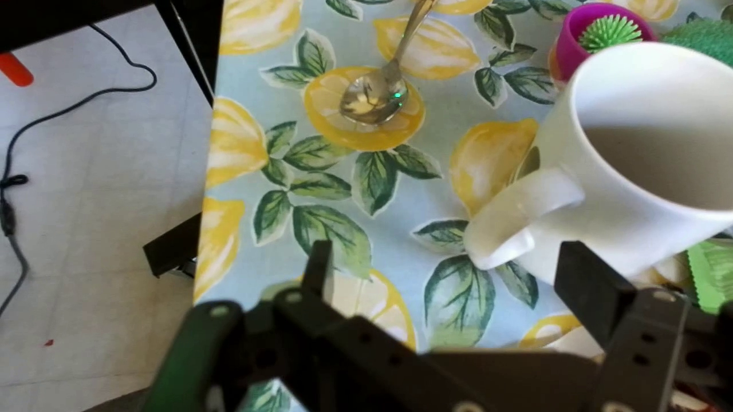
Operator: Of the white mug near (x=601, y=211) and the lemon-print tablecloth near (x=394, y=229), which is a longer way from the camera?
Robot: the lemon-print tablecloth
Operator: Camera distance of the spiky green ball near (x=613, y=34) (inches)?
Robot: 10.8 in
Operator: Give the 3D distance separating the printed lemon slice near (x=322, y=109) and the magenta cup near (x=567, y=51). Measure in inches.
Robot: 6.5 in
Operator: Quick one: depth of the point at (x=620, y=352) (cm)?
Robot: 8.6 cm
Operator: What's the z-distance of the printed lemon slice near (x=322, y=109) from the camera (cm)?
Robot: 27.7 cm
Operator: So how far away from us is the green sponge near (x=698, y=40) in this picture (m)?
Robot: 0.267 m
